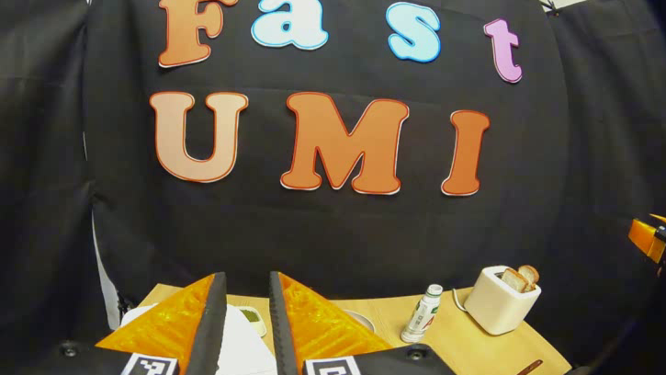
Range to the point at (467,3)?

Around 79.8 cm.

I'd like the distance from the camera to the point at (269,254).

Around 90.6 cm.

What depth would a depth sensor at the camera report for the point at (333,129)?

Around 82.6 cm.

